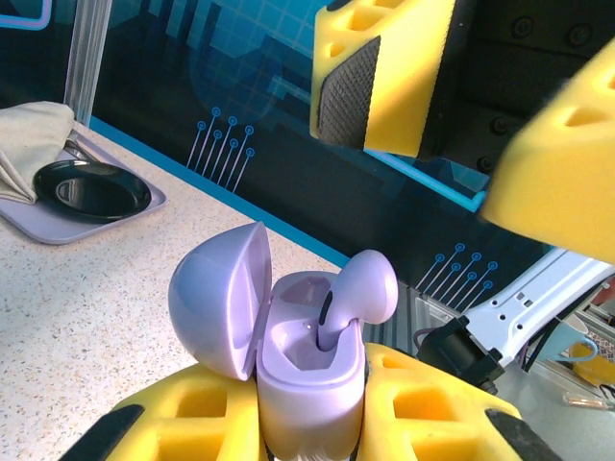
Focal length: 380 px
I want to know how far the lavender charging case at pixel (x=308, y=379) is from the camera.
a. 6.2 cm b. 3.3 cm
a. 6.2 cm
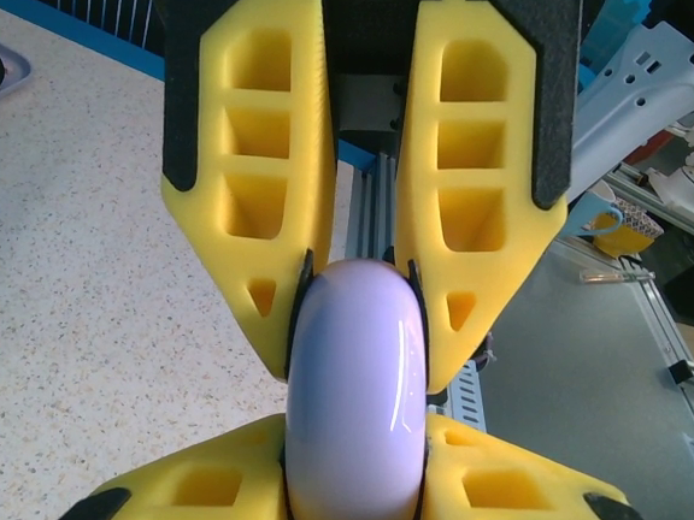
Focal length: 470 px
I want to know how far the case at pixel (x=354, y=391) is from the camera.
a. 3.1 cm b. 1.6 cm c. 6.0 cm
c. 6.0 cm
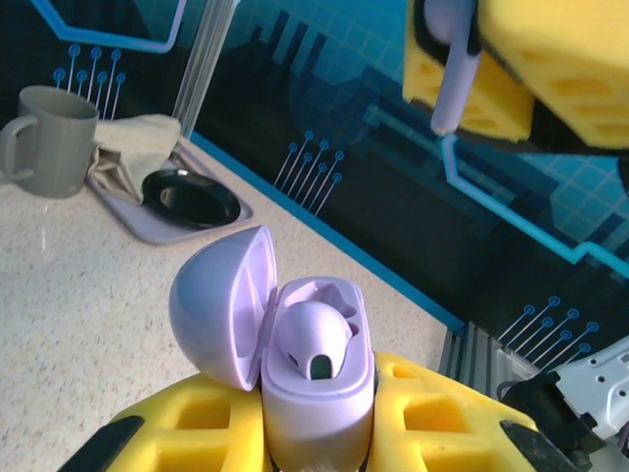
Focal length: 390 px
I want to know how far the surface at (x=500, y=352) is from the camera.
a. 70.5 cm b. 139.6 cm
a. 70.5 cm
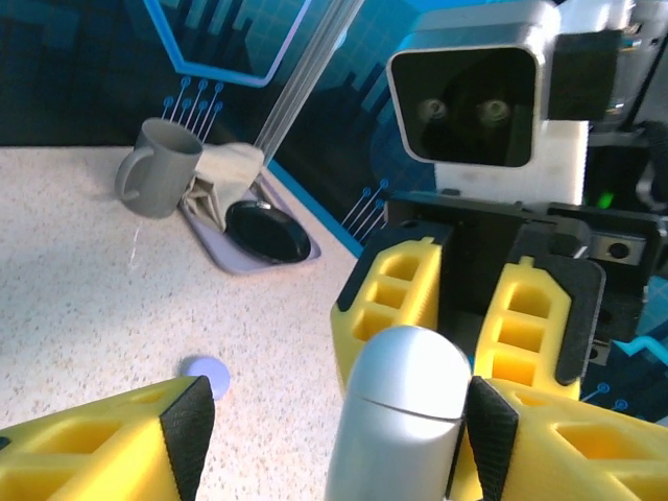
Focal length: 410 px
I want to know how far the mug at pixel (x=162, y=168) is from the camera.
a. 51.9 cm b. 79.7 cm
a. 51.9 cm
